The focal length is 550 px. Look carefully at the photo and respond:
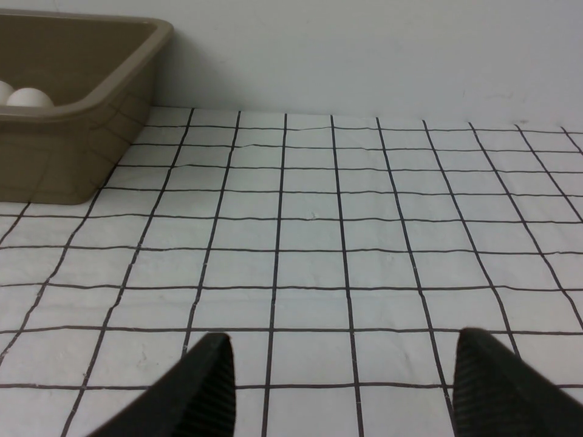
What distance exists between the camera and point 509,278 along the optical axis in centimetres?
36.3

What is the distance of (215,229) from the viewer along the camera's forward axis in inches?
16.13

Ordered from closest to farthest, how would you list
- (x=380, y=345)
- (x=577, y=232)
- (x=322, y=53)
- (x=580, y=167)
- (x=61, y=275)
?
1. (x=380, y=345)
2. (x=61, y=275)
3. (x=577, y=232)
4. (x=580, y=167)
5. (x=322, y=53)

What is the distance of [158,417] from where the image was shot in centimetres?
8.3

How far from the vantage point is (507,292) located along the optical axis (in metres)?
0.35

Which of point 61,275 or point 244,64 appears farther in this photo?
point 244,64

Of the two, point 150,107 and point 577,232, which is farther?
point 150,107

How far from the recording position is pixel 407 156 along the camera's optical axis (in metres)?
0.51

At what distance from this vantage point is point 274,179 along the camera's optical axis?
1.545ft

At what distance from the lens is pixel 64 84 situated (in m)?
0.56

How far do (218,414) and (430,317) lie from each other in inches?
9.90

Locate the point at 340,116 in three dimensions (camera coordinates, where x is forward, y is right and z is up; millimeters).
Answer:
(578, 52, 107)

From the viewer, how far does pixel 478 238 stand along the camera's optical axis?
0.40m

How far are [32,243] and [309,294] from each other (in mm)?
197

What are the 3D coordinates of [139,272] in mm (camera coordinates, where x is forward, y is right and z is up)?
(369, -99, -35)

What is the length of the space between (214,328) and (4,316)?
0.404 ft

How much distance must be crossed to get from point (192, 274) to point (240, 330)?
0.206 ft

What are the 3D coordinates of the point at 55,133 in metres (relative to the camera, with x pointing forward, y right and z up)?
(0.382, -0.157, 0.056)

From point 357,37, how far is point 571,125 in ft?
0.80

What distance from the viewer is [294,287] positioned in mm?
356

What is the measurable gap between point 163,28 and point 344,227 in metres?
0.26

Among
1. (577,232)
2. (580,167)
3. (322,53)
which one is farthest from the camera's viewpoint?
(322,53)
